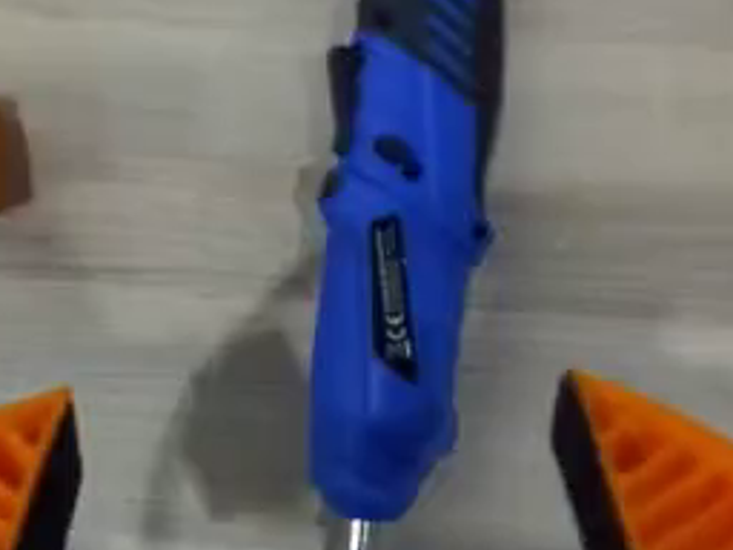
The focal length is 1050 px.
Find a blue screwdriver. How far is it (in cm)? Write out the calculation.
Location: (416, 70)
Endpoints: (328, 226), (491, 234)
Size in the image = √((491 − 328)² + (234 − 226)²) = 163 px
True size ≈ 5.3 cm
Distance = focal length × true size / size in the image = 1050 × 5.3 / 163 = 34.1 cm
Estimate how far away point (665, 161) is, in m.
0.357
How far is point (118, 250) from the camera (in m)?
0.369
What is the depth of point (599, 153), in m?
0.358
